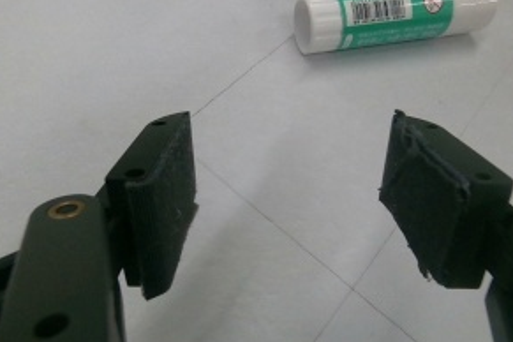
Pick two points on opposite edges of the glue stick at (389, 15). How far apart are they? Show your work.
Physical size ~ 9.7 cm
Opposite edges: (296, 26), (495, 4)
Size in the image = sqrt((495 - 296)**2 + (26 - 4)**2) = 200 px
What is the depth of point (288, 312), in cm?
12.9
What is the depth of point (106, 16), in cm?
18.3
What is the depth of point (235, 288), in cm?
13.1
